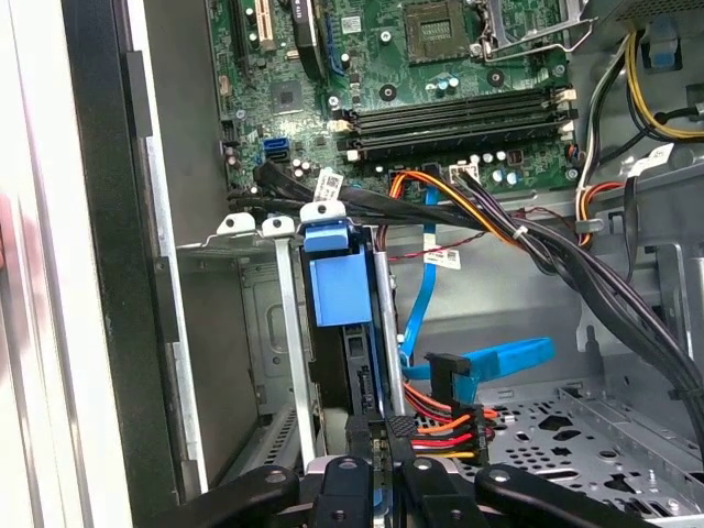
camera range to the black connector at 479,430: 17.7cm
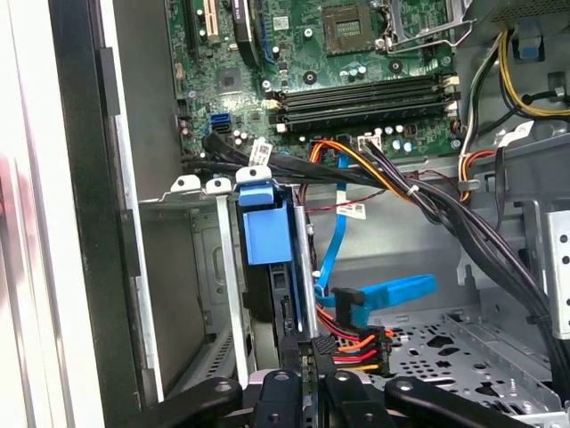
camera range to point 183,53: 31.2cm
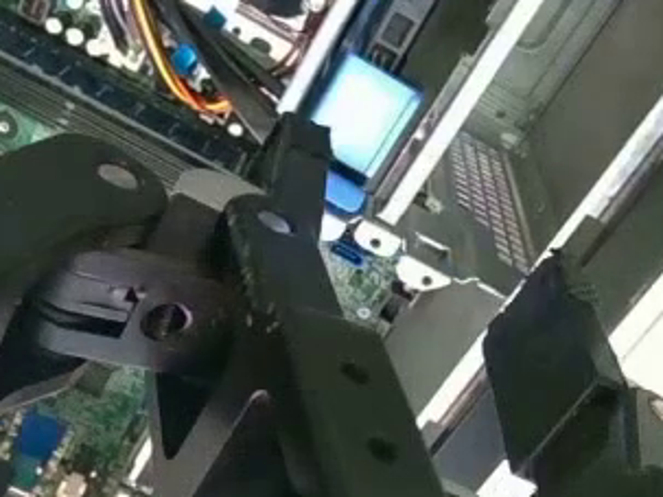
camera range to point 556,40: 36.0cm
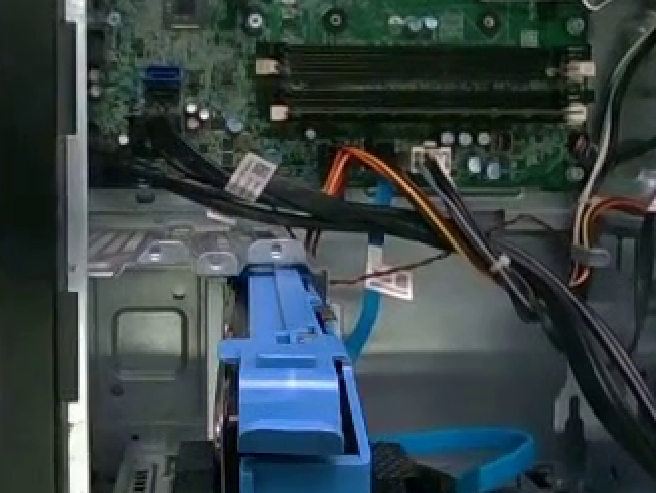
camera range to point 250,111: 37.2cm
